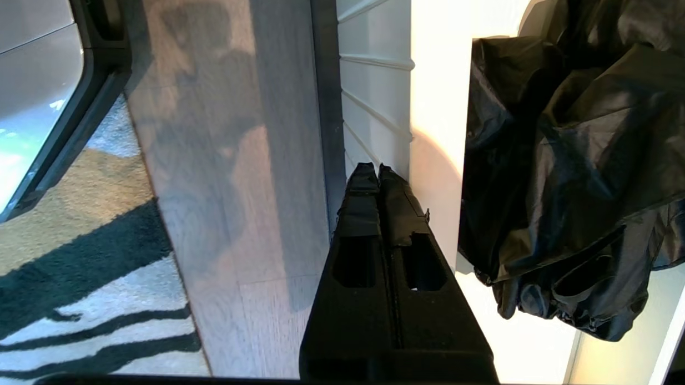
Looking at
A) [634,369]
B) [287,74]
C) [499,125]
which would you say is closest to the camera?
[499,125]

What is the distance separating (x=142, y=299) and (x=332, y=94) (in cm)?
43.1

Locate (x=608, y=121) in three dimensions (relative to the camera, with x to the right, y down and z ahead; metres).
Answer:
(0.107, -0.029, 0.141)

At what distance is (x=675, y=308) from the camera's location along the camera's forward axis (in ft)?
0.766

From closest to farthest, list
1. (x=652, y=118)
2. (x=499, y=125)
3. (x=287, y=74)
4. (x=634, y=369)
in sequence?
(x=652, y=118) → (x=499, y=125) → (x=634, y=369) → (x=287, y=74)

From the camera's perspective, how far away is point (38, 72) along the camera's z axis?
0.219m

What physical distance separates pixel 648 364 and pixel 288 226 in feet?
1.453

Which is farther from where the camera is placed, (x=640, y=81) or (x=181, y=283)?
(x=181, y=283)

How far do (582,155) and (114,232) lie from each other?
563mm

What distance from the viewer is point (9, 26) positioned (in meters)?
0.209

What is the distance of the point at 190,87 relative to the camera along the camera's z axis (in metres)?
0.469

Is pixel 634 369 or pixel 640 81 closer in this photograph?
pixel 640 81

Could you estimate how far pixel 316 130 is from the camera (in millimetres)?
517

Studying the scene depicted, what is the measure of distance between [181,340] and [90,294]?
157 mm

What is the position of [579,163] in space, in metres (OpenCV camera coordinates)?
(0.100, -0.012, 0.148)

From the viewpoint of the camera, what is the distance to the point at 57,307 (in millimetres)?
528

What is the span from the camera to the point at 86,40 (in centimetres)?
22.2

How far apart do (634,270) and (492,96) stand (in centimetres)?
11.5

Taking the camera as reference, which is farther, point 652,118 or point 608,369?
point 608,369

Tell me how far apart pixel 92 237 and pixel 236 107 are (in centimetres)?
27.7

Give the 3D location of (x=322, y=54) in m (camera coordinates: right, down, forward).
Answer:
(-0.027, -0.185, 0.478)

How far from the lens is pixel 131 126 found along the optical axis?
463 millimetres

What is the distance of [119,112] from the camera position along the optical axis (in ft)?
1.487
